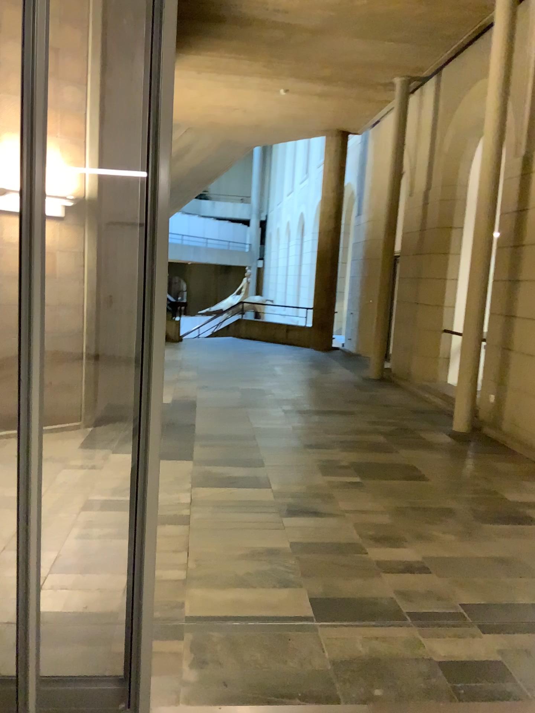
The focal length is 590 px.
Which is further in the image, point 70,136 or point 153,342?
point 153,342

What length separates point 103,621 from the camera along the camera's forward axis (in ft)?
8.43

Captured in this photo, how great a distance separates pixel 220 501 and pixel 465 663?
6.57ft

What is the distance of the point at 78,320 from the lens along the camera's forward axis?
164 centimetres

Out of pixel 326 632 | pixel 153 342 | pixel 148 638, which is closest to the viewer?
pixel 153 342

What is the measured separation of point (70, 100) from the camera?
150 centimetres

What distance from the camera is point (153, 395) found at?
178cm

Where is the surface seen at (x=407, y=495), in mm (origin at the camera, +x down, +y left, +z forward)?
(1093, -1042, 4406)

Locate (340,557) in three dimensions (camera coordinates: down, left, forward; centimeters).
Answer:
(119, -42, 338)

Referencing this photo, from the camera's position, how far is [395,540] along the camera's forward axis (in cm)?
364

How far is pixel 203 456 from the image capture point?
4992 mm

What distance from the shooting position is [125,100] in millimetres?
1811

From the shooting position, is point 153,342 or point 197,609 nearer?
point 153,342

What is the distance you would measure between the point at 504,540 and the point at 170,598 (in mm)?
2176

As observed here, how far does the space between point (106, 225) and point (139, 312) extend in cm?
31

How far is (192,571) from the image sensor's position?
3.12 metres

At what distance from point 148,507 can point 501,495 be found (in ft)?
11.6

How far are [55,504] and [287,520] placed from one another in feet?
7.96

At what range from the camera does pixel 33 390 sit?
1.50 meters

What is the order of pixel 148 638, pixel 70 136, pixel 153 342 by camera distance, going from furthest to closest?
1. pixel 148 638
2. pixel 153 342
3. pixel 70 136

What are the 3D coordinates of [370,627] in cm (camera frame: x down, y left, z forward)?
(127, -47, 270)

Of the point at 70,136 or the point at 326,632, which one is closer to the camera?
the point at 70,136

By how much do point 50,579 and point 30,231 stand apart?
966mm
